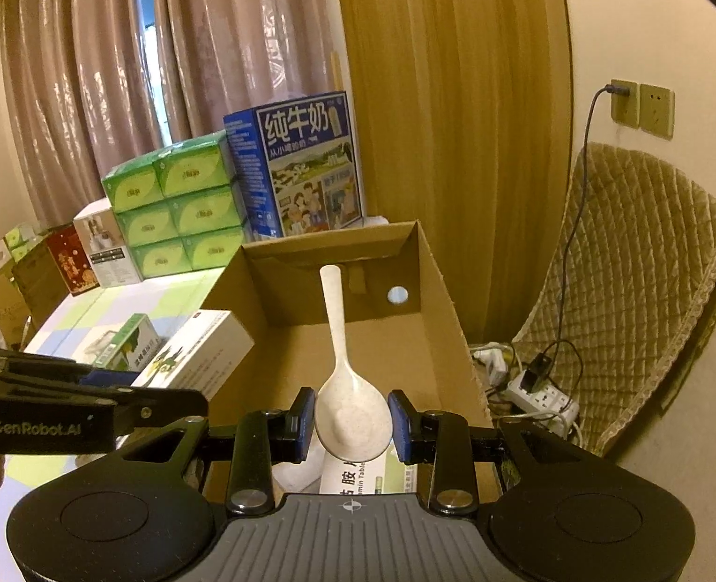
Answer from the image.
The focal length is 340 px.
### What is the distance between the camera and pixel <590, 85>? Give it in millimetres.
528 millimetres from the camera.

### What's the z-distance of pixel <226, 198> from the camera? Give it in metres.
Maybe 0.557 metres.

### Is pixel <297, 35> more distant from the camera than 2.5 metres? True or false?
False

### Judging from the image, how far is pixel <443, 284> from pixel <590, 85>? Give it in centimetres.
About 66.0 centimetres apart.

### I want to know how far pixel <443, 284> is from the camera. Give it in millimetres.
About 273 millimetres.

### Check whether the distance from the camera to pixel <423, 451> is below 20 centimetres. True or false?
True

